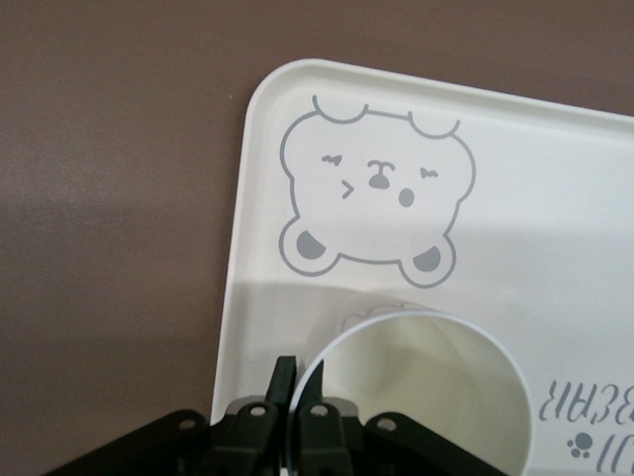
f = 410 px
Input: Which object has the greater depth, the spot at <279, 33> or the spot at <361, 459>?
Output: The spot at <279, 33> lies farther out.
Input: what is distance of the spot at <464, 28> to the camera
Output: Roughly 8.5 inches.
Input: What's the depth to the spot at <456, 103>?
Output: I'd estimate 8.3 inches.
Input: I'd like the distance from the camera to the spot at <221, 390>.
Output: Roughly 7.8 inches.
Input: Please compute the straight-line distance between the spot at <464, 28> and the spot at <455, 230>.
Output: Around 4.2 inches.
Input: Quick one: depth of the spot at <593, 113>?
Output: It's 8.4 inches away.
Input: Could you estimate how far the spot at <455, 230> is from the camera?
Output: 8.5 inches, roughly.
